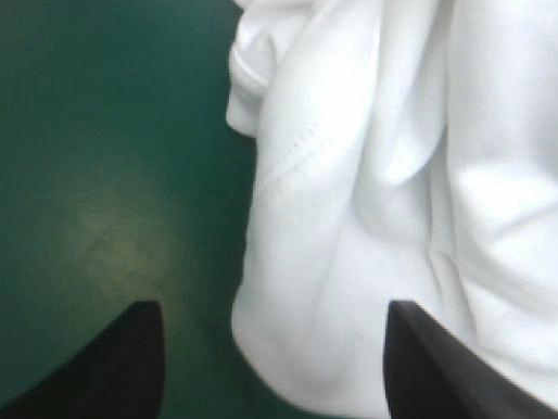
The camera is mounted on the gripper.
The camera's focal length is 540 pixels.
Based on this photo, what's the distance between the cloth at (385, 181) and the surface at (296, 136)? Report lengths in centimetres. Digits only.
3.4
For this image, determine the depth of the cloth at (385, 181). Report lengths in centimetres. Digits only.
14.4
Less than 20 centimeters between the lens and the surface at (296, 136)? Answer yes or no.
Yes.
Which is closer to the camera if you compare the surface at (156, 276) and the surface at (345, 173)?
surface at (345, 173)
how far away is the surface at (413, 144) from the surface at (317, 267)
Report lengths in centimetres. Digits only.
4.1
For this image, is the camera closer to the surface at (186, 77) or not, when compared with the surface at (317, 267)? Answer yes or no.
No.
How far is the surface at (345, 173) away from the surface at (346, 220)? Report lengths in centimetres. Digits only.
3.3
